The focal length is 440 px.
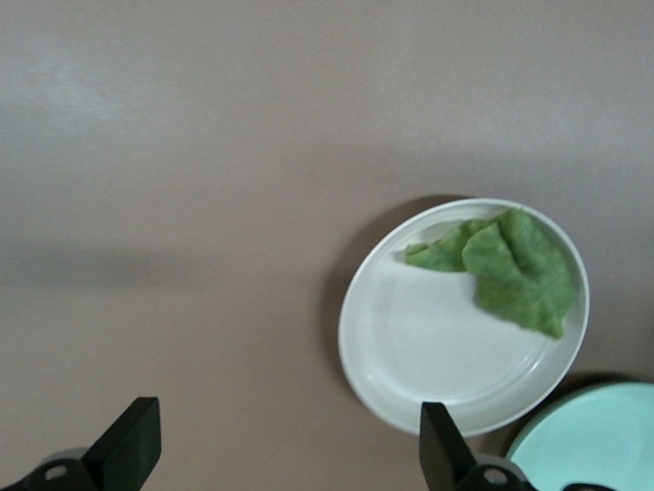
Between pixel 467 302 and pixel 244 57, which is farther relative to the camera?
pixel 467 302

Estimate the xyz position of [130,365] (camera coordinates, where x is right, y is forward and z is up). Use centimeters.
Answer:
(-15.6, 34.4, -9.6)

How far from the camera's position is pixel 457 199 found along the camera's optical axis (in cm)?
34.1

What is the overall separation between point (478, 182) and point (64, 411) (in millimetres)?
375

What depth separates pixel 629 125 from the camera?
342 mm

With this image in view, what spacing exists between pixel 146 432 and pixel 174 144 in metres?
0.221

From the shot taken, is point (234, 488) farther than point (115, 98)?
Yes

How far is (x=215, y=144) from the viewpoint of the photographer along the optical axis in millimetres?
311

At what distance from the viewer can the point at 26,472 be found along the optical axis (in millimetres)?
357

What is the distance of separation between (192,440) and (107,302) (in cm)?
13.7

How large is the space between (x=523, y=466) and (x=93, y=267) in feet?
1.325

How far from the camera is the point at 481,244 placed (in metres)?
0.315

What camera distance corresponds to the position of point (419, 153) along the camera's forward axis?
0.329 metres

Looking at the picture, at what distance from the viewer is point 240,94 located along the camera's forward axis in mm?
306

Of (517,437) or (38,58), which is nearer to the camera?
(38,58)

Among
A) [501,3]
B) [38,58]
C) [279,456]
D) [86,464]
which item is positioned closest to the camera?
[86,464]

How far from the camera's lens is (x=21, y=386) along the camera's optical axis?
0.338 m

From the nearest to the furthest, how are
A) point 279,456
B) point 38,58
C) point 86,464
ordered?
point 86,464, point 38,58, point 279,456

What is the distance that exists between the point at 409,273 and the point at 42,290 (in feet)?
0.907

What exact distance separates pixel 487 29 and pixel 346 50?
10.1 cm

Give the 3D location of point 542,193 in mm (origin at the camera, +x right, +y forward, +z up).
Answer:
(168, 348, 40)

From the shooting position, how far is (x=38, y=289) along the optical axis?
0.321 m

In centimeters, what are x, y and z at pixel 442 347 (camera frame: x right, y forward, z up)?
(9.4, 36.3, -8.4)
